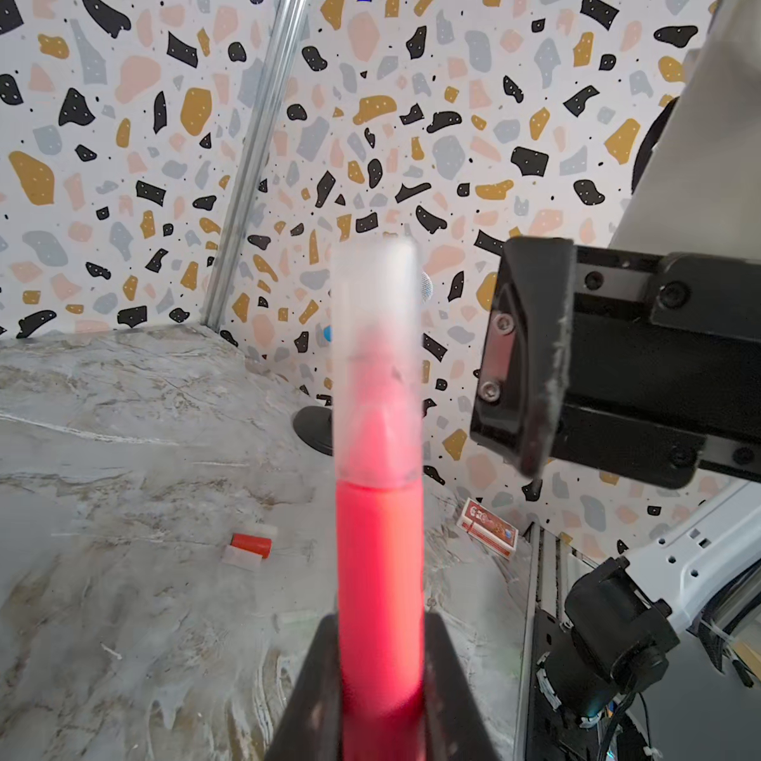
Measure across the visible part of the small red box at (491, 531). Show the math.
Real span: about 9.1 cm
Opposite edges: (461, 511), (515, 547)
Span in pixels = sqrt((515 - 461)^2 + (547 - 511)^2) = 65 px
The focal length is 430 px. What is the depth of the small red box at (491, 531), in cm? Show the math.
Depth = focal length * real span / span in pixels = 430 * 9.1 / 65 = 60.2 cm
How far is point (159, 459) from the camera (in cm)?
48.2
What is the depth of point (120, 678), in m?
0.29
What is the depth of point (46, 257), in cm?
56.7
